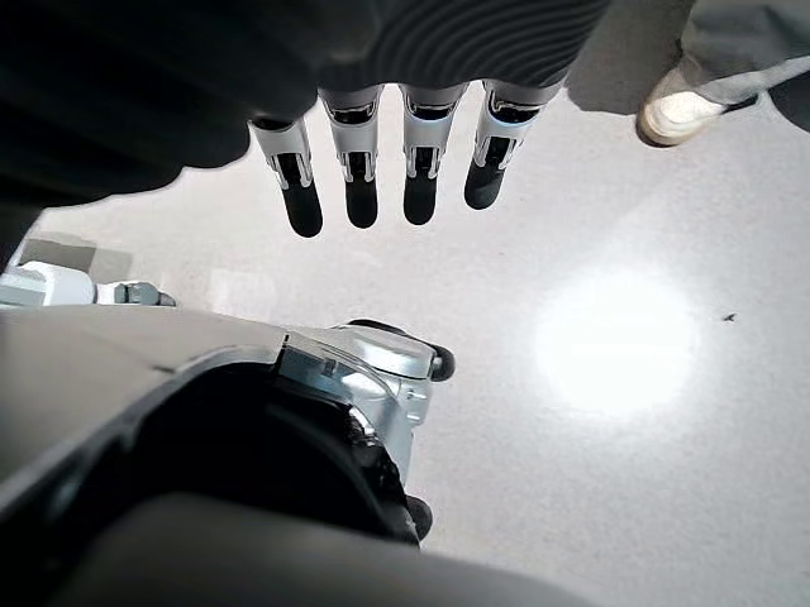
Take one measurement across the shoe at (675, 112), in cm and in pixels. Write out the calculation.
Real span ≈ 9.0 cm
Edge pixels: (651, 93), (699, 131)
Span in pixels = √((699 - 651)² + (131 - 93)²) = 61 px
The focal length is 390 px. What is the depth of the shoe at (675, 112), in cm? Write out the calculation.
Depth = focal length × real span / span in pixels = 390 × 9.0 / 61 = 57.5 cm
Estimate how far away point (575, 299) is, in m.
0.586
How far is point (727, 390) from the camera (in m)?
0.522
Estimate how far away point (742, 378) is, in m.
0.521
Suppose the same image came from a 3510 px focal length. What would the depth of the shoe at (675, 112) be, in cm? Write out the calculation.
Depth = focal length × real span / span in pixels = 3510 × 9.0 / 61 = 517.9 cm
